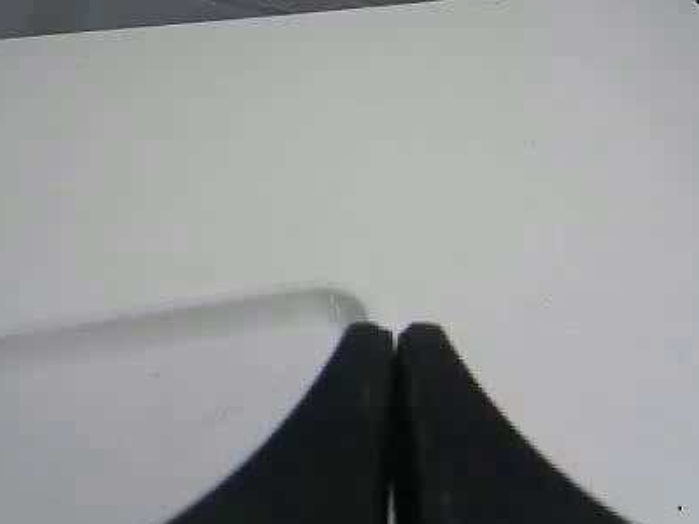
front-most of the spot at (x=685, y=395), the spot at (x=493, y=300): the spot at (x=685, y=395)
farther item, the spot at (x=226, y=312) vs the spot at (x=559, y=389): the spot at (x=226, y=312)
estimated 3D distance, the spot at (x=130, y=172) to the spot at (x=226, y=312): 0.152 m
the spot at (x=671, y=477) distance from viewpoint: 0.323 m
farther of the spot at (x=638, y=342) and the spot at (x=130, y=172): the spot at (x=130, y=172)
distance the spot at (x=685, y=395) to the spot at (x=559, y=389): 0.050 m
